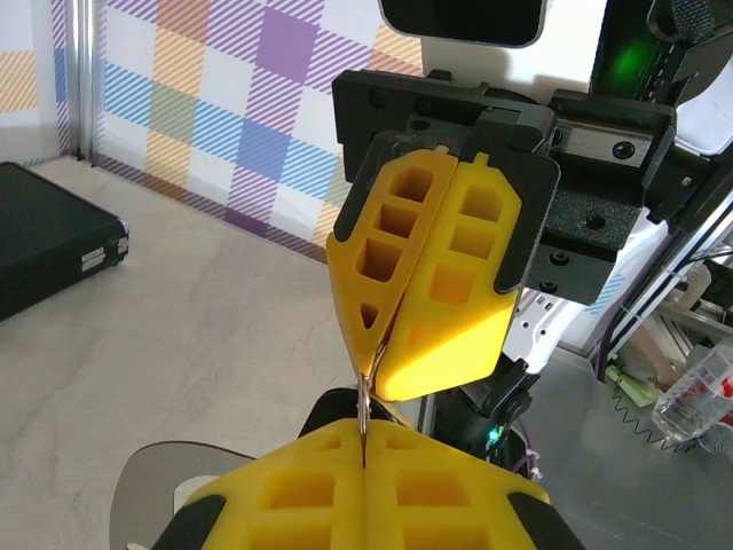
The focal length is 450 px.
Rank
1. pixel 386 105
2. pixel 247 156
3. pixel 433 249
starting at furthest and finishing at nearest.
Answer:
pixel 247 156 > pixel 386 105 > pixel 433 249

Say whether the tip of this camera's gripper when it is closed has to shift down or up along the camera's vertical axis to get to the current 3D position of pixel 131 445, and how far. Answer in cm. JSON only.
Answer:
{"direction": "down", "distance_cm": 12.5}

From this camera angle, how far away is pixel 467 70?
0.468ft

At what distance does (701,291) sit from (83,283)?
1.372 meters

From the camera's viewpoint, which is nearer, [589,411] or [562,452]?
[562,452]

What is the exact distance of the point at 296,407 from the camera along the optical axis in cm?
52.1

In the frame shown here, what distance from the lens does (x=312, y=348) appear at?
609 millimetres

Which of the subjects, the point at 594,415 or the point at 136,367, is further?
the point at 594,415

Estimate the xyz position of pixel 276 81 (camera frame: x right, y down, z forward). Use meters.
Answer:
(-0.137, -0.319, 0.735)

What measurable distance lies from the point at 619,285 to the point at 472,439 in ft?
1.380

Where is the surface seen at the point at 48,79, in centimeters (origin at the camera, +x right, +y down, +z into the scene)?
(-52.0, -32.9, 74.4)

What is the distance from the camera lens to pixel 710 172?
38.5 cm

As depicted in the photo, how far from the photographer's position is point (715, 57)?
20.8cm

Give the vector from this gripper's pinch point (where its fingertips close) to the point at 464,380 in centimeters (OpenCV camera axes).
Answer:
(2.7, -0.8, 2.6)

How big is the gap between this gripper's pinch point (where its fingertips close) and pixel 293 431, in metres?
0.430

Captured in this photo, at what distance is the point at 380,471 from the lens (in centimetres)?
7.0

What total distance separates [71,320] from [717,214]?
0.880 m

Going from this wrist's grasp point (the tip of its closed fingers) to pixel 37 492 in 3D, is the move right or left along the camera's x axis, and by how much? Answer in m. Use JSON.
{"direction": "left", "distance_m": 0.267}

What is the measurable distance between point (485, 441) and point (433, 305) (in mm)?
484

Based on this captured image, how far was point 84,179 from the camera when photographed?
0.756 meters

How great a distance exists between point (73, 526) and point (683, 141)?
56.9cm

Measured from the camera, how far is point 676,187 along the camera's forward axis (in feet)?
1.311

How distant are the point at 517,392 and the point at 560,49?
425 mm

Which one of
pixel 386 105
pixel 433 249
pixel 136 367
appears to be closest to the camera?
pixel 433 249

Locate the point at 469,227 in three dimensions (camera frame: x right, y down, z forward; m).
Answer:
(0.027, -0.012, 0.111)

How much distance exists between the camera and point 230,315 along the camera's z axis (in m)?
0.607

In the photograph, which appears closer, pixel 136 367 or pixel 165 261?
pixel 136 367
